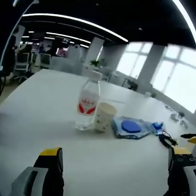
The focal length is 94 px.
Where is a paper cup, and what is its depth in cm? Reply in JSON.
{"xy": [104, 117], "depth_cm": 27.5}
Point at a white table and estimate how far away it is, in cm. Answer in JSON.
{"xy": [41, 114], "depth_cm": 24.6}
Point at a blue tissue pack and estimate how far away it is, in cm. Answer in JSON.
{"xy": [156, 126], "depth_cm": 46.0}
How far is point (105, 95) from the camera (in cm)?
66.0
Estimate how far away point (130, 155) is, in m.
0.26
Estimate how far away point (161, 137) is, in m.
0.41
